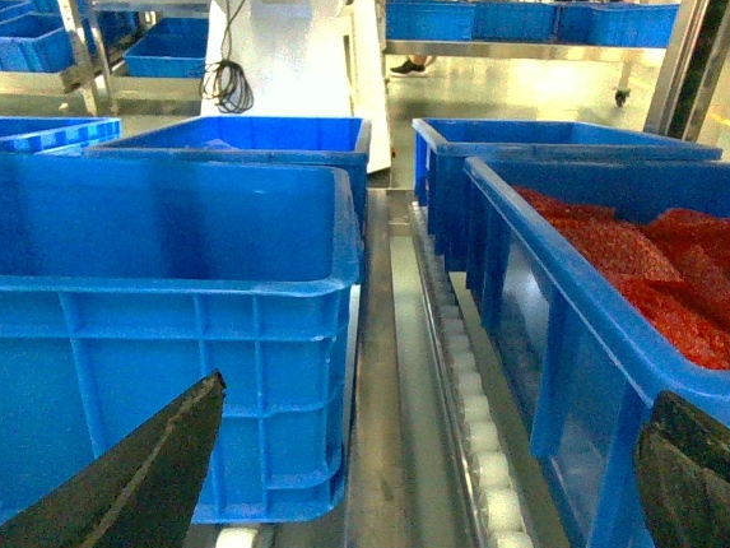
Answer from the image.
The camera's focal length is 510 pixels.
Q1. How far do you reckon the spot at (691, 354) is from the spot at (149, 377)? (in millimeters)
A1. 302 mm

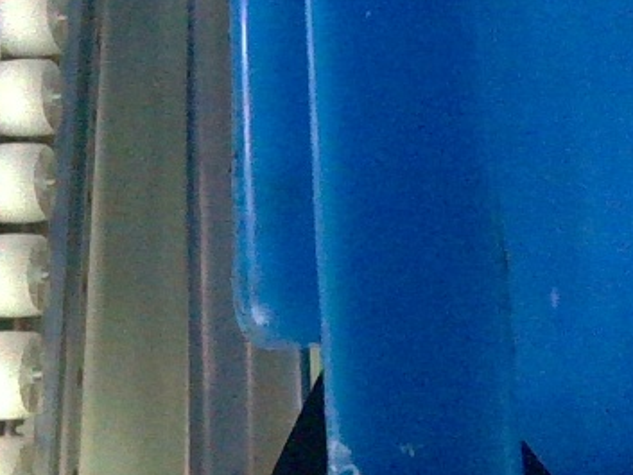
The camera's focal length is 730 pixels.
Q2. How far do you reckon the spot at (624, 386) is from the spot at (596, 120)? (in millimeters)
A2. 82 mm

